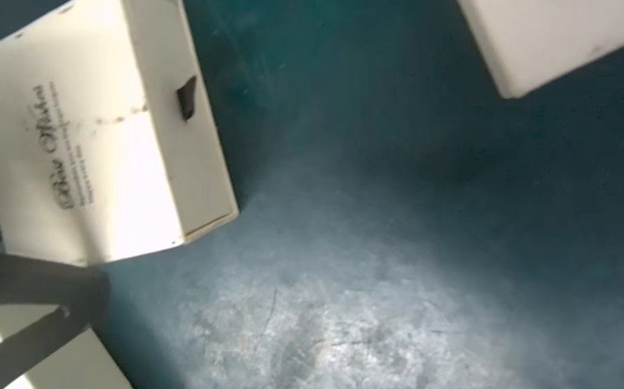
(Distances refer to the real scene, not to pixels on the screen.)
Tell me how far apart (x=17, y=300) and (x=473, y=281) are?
135mm

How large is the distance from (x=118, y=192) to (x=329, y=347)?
88 mm

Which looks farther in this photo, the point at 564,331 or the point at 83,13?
the point at 564,331

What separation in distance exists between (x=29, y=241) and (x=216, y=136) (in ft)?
0.234

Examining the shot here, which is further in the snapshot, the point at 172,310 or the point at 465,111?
the point at 172,310

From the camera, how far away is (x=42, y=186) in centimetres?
13.9

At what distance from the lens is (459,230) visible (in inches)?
5.91

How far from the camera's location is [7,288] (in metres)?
0.117

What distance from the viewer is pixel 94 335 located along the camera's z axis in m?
0.193

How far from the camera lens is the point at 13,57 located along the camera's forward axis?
0.133 meters

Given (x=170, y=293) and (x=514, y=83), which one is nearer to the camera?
(x=514, y=83)

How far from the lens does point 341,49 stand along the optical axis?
151 millimetres

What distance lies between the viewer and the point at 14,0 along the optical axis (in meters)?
0.184

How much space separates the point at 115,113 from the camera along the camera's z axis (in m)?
0.128

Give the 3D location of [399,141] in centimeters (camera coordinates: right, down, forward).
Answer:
(2.7, -1.6, 15.1)

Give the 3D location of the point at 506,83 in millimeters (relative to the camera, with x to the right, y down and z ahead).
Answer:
(42, -23, 107)

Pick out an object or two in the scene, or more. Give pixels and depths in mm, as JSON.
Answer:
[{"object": "green mat", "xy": [298, 320], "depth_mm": 169}]

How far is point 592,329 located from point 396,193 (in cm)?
6.3
